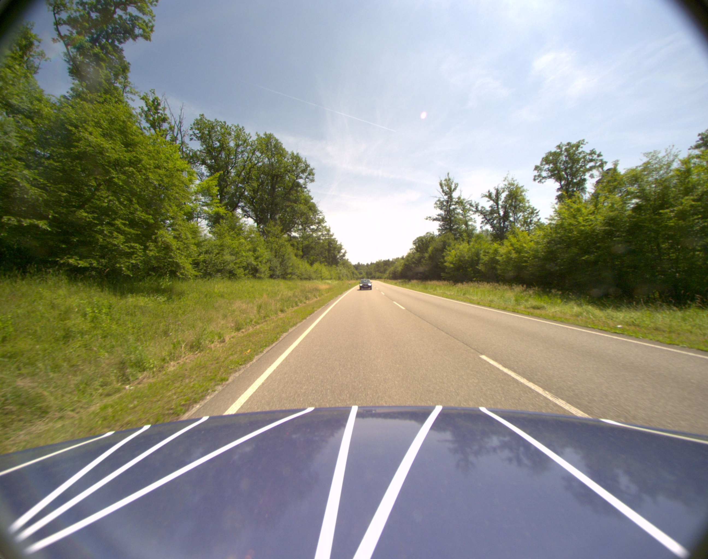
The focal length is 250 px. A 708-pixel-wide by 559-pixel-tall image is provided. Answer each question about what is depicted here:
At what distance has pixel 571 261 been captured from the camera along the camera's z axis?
51.2ft

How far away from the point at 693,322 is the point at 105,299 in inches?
719

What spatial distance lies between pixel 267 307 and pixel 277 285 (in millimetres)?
11104

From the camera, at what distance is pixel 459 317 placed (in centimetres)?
1041

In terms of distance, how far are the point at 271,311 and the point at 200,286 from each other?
433cm

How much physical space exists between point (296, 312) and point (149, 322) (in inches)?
259

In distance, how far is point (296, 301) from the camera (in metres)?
16.0

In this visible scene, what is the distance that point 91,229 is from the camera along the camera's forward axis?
27.3ft

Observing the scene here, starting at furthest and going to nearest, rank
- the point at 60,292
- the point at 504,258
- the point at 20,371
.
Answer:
the point at 504,258 > the point at 60,292 > the point at 20,371

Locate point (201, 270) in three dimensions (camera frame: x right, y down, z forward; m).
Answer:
(-9.26, -0.70, 14.98)

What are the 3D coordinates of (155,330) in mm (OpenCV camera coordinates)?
(-5650, 1371, 7041)

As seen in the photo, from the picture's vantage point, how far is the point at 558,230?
16.5m

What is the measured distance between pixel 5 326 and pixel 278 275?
21163mm

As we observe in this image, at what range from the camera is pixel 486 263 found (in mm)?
28263

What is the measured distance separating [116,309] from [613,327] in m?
15.3

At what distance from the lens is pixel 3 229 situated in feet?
22.7

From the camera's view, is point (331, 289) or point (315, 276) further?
point (315, 276)

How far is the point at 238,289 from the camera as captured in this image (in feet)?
51.1

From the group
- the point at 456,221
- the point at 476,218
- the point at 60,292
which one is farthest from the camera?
the point at 476,218

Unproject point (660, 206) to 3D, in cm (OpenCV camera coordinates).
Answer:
(1459, -364, 1191)

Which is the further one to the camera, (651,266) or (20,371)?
(651,266)

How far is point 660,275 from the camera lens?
40.5 ft

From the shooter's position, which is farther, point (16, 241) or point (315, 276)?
point (315, 276)
